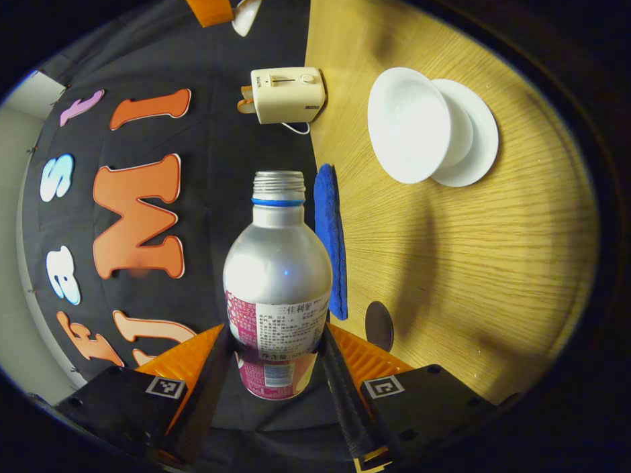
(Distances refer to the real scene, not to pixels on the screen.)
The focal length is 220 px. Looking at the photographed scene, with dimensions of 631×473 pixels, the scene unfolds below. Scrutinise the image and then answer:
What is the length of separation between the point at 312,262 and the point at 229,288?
1.72 inches

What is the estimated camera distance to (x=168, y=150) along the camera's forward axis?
1.396 ft

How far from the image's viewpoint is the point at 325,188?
405 millimetres

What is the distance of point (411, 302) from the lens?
179 mm

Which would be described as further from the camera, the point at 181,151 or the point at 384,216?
the point at 181,151

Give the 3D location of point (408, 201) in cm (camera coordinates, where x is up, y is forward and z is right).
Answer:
(3.6, 18.2, 8.6)

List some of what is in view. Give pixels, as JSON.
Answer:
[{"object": "dark coaster", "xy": [378, 326]}, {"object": "water bottle", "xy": [276, 278]}]

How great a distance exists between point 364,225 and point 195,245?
36.2 cm

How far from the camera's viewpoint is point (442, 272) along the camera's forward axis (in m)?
0.141

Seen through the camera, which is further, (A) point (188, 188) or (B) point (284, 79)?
(A) point (188, 188)

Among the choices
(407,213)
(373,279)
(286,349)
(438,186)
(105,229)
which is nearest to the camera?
(286,349)

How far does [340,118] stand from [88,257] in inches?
28.68

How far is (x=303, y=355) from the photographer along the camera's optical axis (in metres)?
0.106

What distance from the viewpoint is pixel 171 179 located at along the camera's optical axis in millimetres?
418

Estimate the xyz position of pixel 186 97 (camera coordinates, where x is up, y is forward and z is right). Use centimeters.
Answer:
(48.3, 42.3, -35.0)

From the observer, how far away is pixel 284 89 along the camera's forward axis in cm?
30.2

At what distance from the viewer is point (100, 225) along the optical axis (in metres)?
0.351

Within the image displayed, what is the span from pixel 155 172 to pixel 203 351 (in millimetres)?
533
